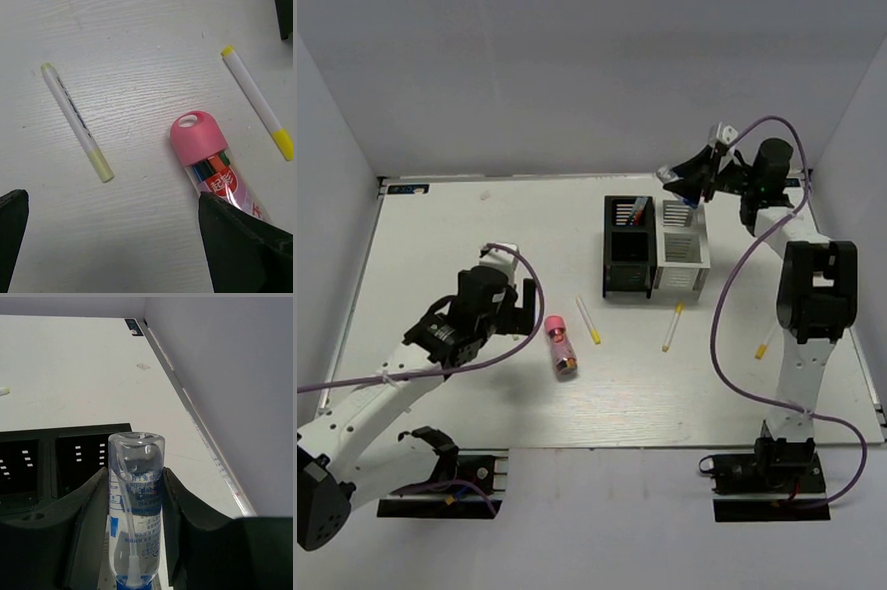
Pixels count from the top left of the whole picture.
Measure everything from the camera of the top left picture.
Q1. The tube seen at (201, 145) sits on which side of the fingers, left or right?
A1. Right.

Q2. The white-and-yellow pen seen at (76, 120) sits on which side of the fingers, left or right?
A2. Left.

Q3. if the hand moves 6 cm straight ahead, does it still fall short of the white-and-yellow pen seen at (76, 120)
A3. yes

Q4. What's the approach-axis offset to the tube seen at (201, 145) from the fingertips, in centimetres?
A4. Close to 9.0 cm.

